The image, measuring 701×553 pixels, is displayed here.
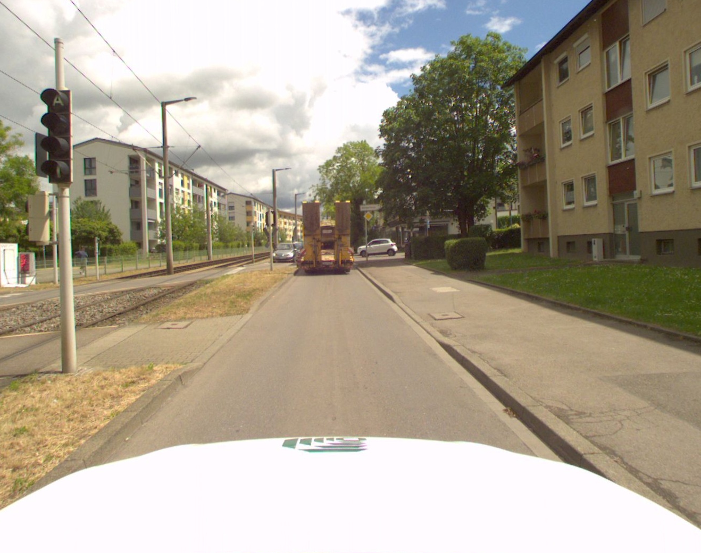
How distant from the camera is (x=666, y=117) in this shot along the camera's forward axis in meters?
16.3

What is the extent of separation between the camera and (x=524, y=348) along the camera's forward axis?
666cm

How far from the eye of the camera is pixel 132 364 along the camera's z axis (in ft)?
19.8

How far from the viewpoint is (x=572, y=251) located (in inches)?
930

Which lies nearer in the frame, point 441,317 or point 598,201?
point 441,317

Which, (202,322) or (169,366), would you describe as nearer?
(169,366)

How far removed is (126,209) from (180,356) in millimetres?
63018

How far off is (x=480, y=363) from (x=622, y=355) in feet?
5.25

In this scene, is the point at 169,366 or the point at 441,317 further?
the point at 441,317

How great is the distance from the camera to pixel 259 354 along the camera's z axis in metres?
7.17

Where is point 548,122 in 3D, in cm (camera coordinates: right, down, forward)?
(910, -713, 2429)

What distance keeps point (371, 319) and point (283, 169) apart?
48.3 metres

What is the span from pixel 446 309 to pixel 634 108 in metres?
12.4

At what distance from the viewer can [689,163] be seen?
15518 millimetres

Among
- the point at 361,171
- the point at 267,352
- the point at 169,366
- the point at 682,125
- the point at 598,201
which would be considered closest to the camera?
the point at 169,366

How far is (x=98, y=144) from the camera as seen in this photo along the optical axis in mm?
62632

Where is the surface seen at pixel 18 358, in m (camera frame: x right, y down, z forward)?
(-4.65, 1.13, 6.99)

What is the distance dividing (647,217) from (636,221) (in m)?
0.93

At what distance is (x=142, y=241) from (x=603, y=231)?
198 ft

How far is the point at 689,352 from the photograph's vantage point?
6.07 m

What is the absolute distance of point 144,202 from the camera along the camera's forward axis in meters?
63.3

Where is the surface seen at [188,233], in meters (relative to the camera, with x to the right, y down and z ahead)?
(-18.57, -4.87, 57.21)

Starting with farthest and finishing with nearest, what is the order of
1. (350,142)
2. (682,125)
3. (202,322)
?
(350,142), (682,125), (202,322)
